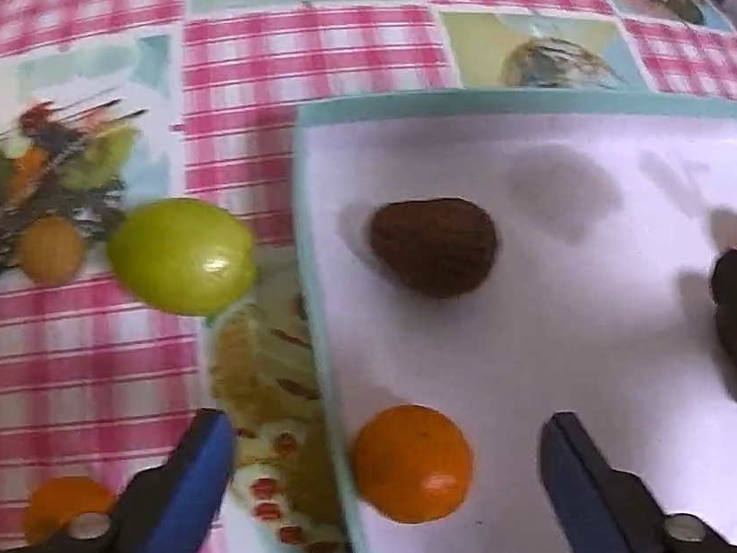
Q1. Which is horizontally closer to the image's left edge, the orange seen at (414, 462) or the green fruit seen at (182, 253)? Format: JSON
A1. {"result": "the green fruit"}

Q2. Packing a shelf left to right in the order shown in the photo, does the orange seen at (414, 462) go in after or before the green fruit seen at (182, 253)? Format: JSON
A2. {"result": "after"}

Q3. If the robot shifts sideways to the camera's left, does it go away from or toward the tray seen at (616, 198)? Format: JSON
A3. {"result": "away from"}

